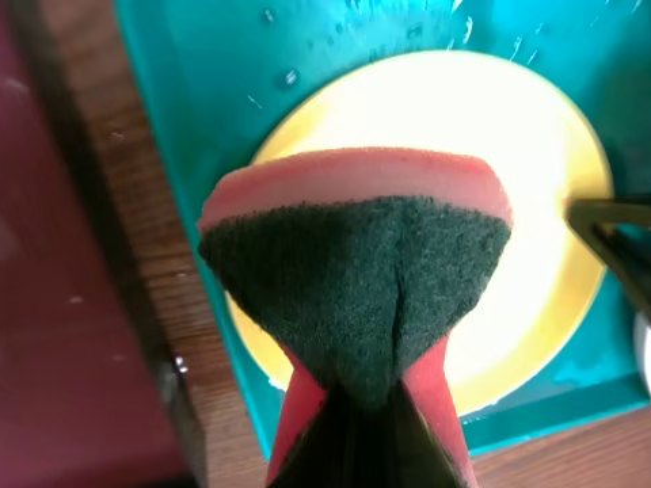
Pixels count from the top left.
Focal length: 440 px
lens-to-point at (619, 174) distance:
8.6 inches
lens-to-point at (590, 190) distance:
8.2 inches
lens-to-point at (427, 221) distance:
3.1 inches
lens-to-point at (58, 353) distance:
8.7 inches
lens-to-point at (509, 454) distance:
11.4 inches
